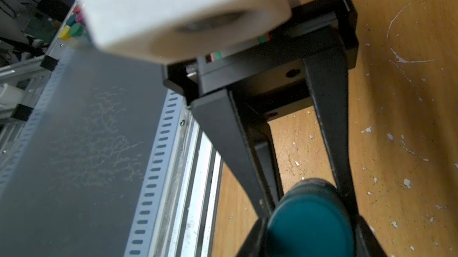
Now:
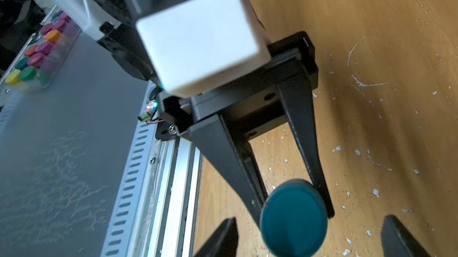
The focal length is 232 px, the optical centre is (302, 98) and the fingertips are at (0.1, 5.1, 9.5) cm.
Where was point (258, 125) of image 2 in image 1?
[279, 106]
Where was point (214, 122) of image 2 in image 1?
[221, 99]
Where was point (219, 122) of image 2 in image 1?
[227, 99]
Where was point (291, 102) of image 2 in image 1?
[319, 82]
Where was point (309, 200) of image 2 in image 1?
[330, 218]
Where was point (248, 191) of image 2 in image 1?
[256, 188]
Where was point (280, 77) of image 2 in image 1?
[308, 50]
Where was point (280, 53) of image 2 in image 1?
[311, 19]
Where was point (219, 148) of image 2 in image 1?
[226, 132]
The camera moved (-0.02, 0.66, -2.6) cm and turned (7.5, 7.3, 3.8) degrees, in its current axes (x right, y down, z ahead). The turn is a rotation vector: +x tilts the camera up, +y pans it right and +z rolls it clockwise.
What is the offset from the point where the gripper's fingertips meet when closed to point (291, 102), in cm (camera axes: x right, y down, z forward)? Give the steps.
In image 1: (319, 82)
Lens distortion: small, but non-square pixels can throw off triangulation
Estimated depth ≈ 13.8 cm
Right of the camera = (x − centre x) × depth / focal length = (291 − 302) × 13.8 / 232 = -0.7 cm
Down from the camera = (y − centre y) × depth / focal length = (102 − 98) × 13.8 / 232 = 0.2 cm
From the fingertips = (right, down, depth) − fingertips = (-0.7, 0.2, 13.8) − (0.1, 5.1, 9.5) = (-0.8, -4.9, 4.3) cm
Between the fingers? no
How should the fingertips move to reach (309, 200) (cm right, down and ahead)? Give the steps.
In image 1: (330, 218)
Lens distortion: small
Without the rotation = (330, 218) rotated by (-7.5, -7.3, -3.8) degrees = (311, 257)
Shift in y = 257 − 200 = 57 px
Pixels from centre = 257 − 98 = 159 px
Depth = (focal length × move down − pixels from centre × move ahead) / shift = (232 × 0.66 − 159 × (-2.6)) / 57 = (153.12 − (-413.4)) / 57 = 566.52 / 57 = 9.9 cm
Right of the camera ≈ 0.3 cm
Down from the camera ≈ 4.1 cm
From the fingertips = (right, down, depth) − fingertips = (0.3, 4.1, 9.9) − (0.1, 5.1, 9.5) = (0.2, -1.0, 0.4) cm
Between the fingers? maybe
